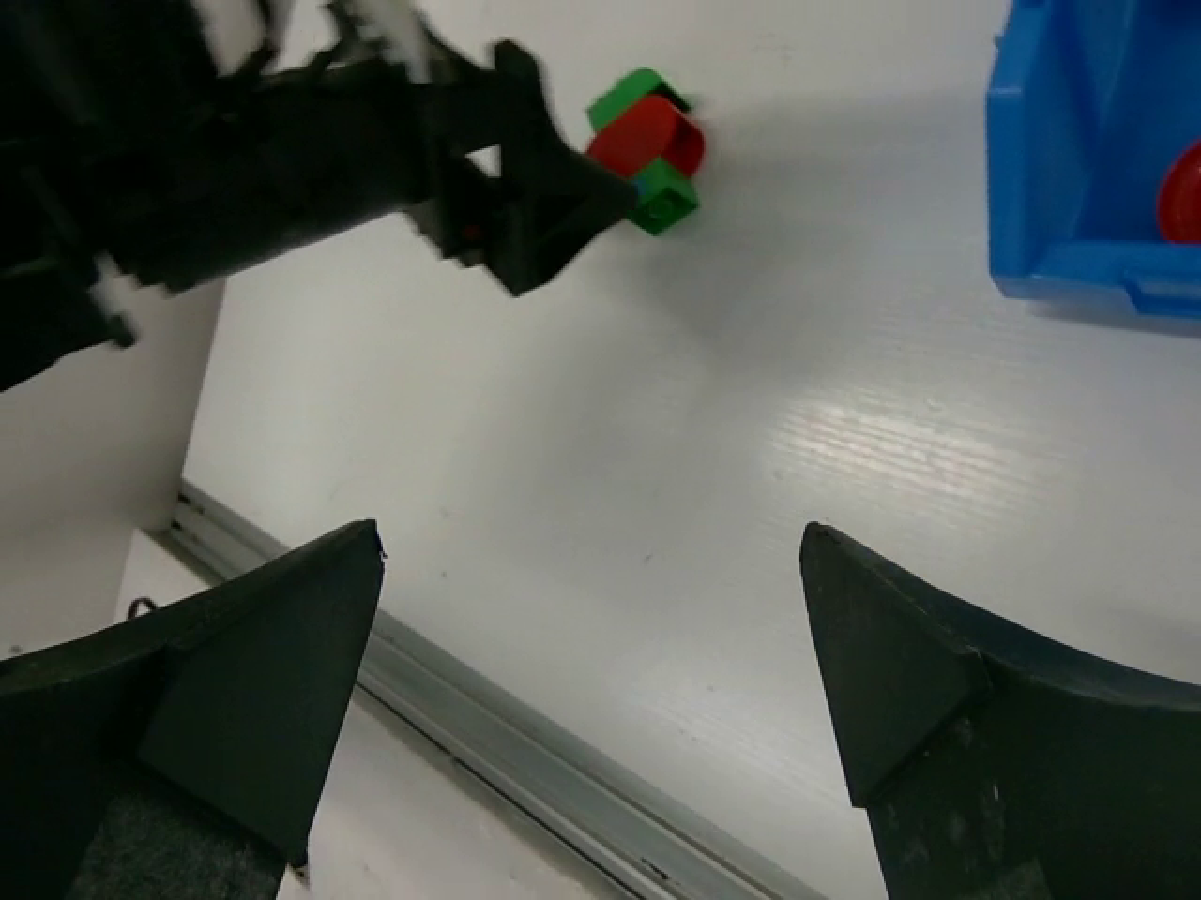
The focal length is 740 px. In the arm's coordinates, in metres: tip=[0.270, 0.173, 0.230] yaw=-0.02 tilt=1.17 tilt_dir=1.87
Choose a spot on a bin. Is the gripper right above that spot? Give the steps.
Bin: pixel (1061, 188)
Going straight down, the gripper lands at: (905, 565)
Error right in the image ~ 0.076 m
Error up in the image ~ 0.127 m
Image right, in the arm's axes = (cos(yaw), sin(yaw)) = (cos(-0.02), sin(-0.02)) = (1.000, -0.020)
Image up, in the arm's axes = (-sin(yaw), cos(yaw)) = (0.020, 1.000)
Move = error right * image right + error up * image up = 0.076 * (1.000, -0.020) + 0.127 * (0.020, 1.000) = (0.079, 0.125) m
New position = tip + move = (0.270, 0.173) + (0.079, 0.125) = (0.349, 0.298) m
Distance to move = sqrt(0.079**2 + 0.125**2) = 0.148 m
Lined up (within 0.02 m)? 0.148 >= 0.02, so no
